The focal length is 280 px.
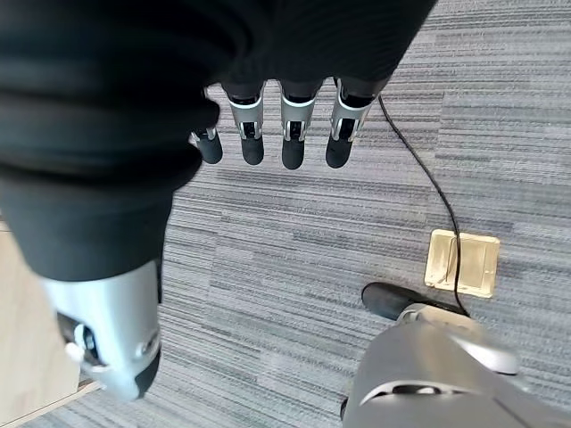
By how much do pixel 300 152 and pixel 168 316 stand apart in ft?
2.206

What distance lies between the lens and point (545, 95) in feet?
1.606

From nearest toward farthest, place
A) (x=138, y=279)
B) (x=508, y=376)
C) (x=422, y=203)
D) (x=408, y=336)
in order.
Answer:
(x=138, y=279), (x=408, y=336), (x=508, y=376), (x=422, y=203)

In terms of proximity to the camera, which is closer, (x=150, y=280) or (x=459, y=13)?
(x=150, y=280)

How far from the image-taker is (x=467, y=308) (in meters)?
0.513

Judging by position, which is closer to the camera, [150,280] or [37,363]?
[150,280]

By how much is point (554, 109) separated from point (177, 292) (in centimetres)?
85.6

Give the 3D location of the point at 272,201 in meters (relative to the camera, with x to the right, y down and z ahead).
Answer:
(0.002, -0.061, 0.645)

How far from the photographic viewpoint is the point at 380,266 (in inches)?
22.06

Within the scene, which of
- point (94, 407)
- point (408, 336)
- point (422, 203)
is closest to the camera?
point (408, 336)

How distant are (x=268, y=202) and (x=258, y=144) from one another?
1.537 feet

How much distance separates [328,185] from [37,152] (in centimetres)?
58.7

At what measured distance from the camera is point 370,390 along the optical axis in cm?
14.5

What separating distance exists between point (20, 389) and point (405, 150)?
0.844 meters

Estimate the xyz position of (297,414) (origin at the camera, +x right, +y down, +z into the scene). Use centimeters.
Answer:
(5.4, 39.3, 59.5)

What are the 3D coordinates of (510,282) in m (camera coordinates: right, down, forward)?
(0.418, 0.096, 0.493)

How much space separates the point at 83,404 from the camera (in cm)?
82.5

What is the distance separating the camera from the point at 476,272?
515 mm

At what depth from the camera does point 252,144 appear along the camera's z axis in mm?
179

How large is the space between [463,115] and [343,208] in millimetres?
277

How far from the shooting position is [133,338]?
0.070 meters

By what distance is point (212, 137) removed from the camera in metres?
0.145
